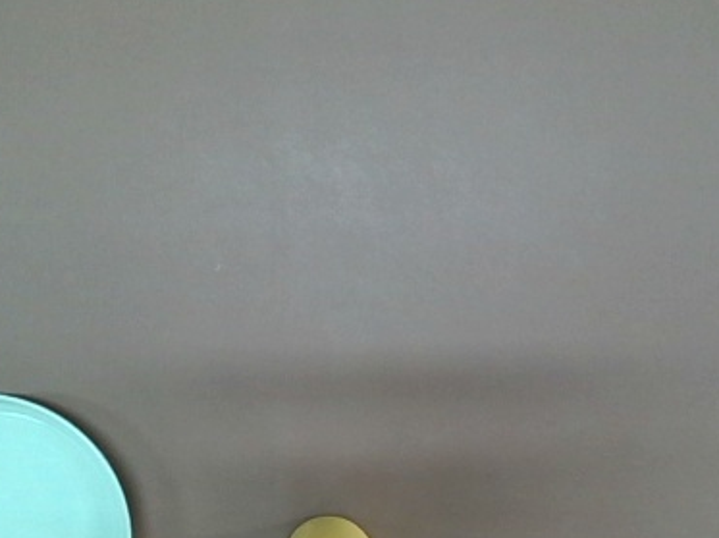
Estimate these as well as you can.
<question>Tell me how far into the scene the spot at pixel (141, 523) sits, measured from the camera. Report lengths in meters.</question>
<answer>0.523 meters</answer>
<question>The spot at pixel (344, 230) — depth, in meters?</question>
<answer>0.519 meters</answer>
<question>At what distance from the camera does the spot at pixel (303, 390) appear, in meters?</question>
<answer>0.520 meters</answer>
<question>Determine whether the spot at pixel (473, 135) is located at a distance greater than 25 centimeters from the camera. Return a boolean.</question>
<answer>True</answer>
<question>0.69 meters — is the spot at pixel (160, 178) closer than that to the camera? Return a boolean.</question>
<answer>True</answer>
